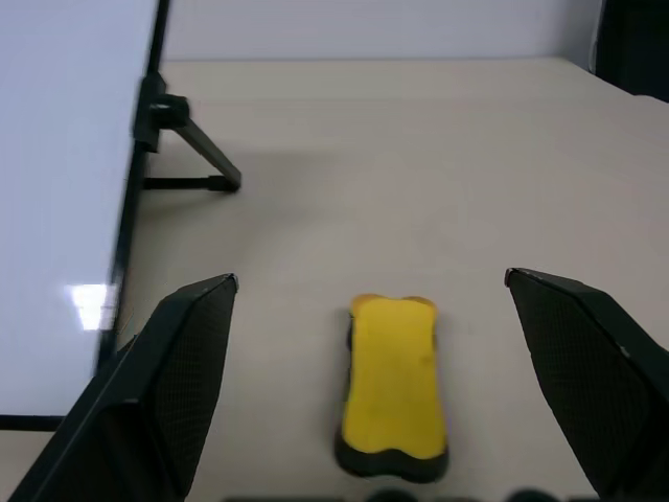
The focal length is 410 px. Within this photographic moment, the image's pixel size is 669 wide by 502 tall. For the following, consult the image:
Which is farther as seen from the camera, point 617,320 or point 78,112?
point 78,112

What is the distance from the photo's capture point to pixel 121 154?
0.169 meters

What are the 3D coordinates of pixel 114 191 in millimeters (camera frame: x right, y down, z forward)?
(-86, -24, 165)

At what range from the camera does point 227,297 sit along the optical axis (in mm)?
95

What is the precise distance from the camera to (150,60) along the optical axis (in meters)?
0.178

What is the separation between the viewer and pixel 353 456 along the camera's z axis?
145mm

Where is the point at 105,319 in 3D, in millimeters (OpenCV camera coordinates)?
(-82, 25, 150)

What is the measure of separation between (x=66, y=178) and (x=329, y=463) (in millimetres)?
156

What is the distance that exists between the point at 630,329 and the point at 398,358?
0.359 ft

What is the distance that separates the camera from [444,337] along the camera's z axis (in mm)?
195

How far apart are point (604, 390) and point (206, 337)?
2.75 inches

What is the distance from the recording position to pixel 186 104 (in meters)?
0.181

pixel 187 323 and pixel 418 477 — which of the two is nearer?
pixel 187 323

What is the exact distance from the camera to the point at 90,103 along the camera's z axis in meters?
0.176

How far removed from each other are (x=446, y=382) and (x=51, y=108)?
209 millimetres

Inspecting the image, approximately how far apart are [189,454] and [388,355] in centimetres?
11.3

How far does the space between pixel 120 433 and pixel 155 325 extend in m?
0.018

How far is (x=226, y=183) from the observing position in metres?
0.283

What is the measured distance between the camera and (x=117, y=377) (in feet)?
0.200

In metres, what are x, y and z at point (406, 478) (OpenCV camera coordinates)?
(0.027, 0.081, 0.146)
